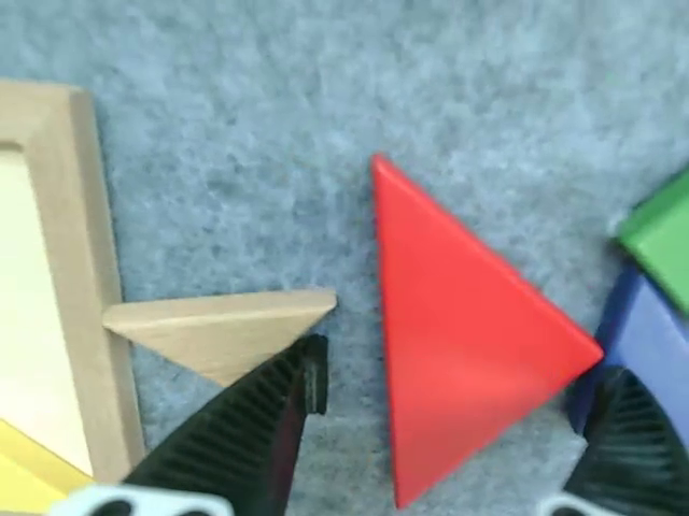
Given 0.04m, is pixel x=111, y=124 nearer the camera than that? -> Nope.
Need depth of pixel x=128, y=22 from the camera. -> 0.09m.
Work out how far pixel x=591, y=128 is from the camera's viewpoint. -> 0.09m.
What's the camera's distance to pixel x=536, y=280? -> 0.11m.
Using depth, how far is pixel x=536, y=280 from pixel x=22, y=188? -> 0.11m.
